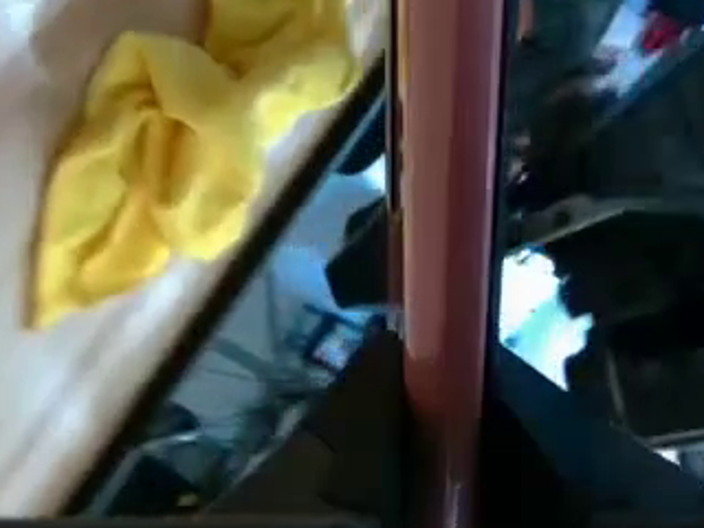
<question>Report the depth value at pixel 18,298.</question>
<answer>314 mm</answer>
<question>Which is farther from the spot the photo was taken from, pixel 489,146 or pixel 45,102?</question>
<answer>pixel 45,102</answer>
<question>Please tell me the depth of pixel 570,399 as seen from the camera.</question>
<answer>82 mm</answer>
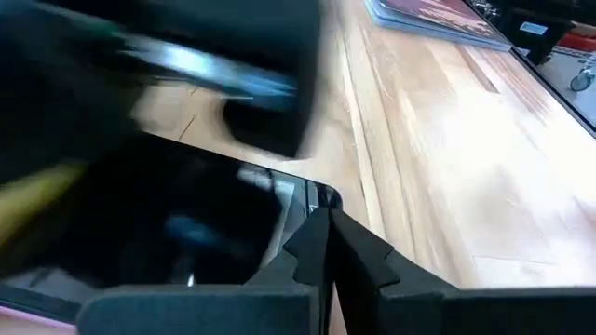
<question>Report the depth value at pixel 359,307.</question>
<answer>69 mm</answer>
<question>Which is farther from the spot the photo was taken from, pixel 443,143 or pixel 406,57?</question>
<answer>pixel 406,57</answer>
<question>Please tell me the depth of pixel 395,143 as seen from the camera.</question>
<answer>178 mm</answer>
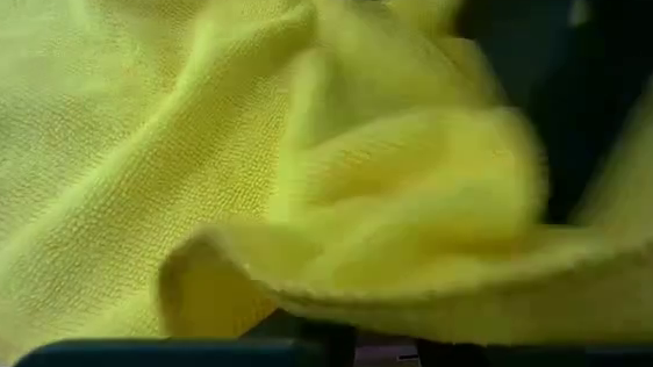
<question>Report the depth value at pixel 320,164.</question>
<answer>104 mm</answer>
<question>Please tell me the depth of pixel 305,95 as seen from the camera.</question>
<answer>120 mm</answer>
